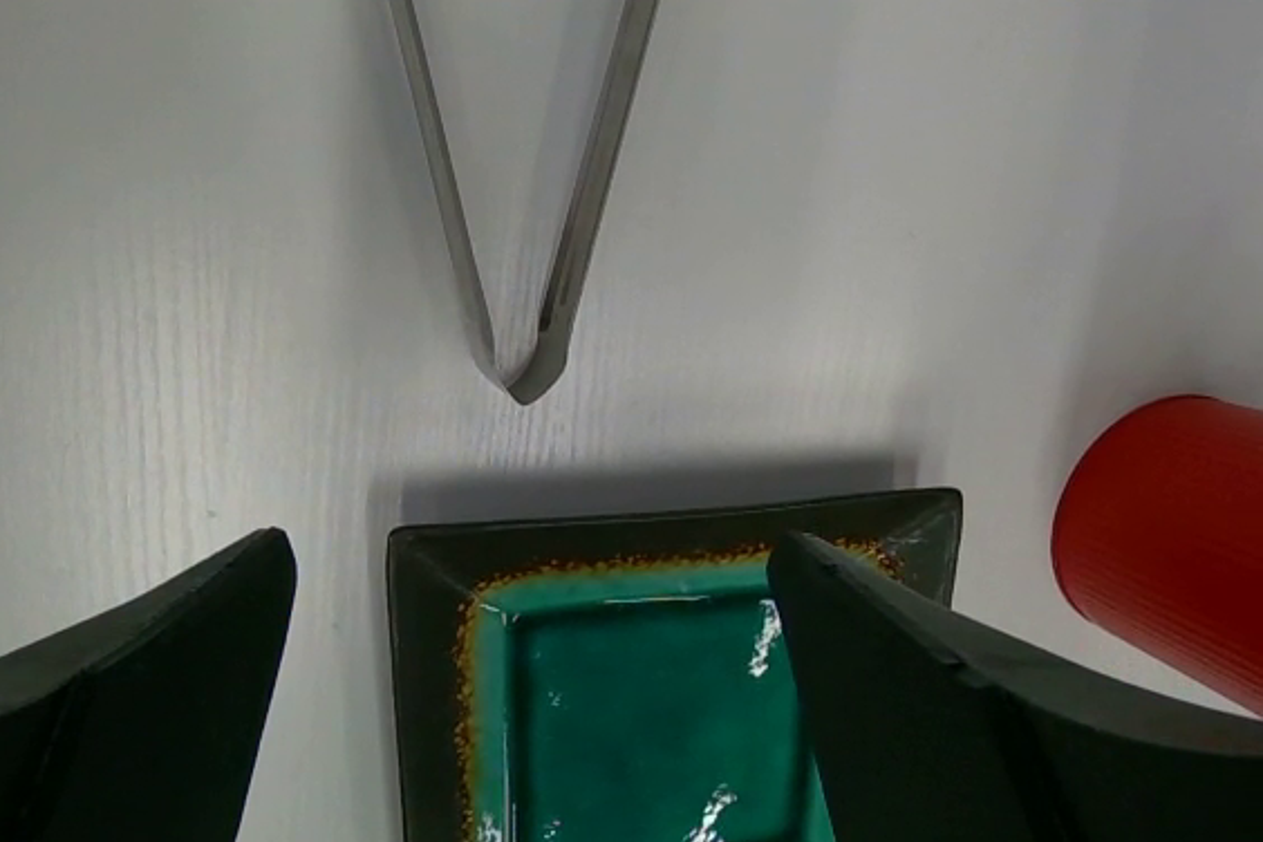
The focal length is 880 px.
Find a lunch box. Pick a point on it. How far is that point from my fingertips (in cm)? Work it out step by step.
Where the fingertips would meet: pixel (538, 554), depth ≈ 14.9 cm
Lunch box: pixel (1174, 534), depth ≈ 30.4 cm
Forward = object depth - fingertip depth = 30.4 - 14.9 = 15.5 cm
Right of the fingertips ≈ 22.2 cm
Down from the fingertips ≈ 1.4 cm
Total distance = √(forward² + right² + down²) = √(15.5² + 22.2² + 1.4²) = 27.1 cm
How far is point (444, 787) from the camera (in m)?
0.30
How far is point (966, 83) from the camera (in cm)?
29.7
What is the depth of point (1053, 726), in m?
0.07
